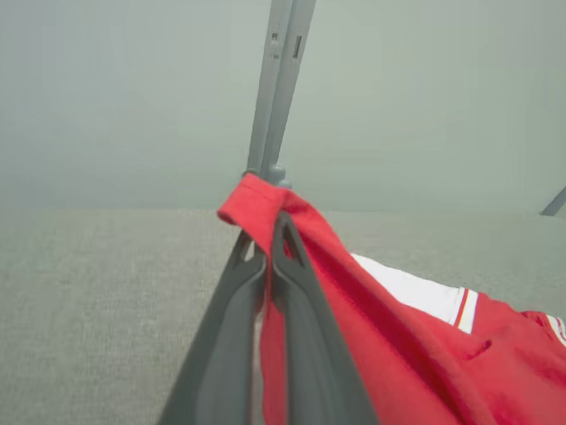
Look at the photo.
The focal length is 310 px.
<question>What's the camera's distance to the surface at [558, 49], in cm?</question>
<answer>Roughly 64 cm from the viewpoint.</answer>
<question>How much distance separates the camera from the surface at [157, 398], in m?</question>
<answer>About 0.19 m.</answer>
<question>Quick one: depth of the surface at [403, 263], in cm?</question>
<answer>It's 34 cm away.</answer>
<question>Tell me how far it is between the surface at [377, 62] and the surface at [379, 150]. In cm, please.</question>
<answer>About 20 cm apart.</answer>
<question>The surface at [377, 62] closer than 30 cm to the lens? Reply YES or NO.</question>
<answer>NO</answer>
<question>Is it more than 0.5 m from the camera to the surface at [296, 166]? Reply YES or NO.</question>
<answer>YES</answer>
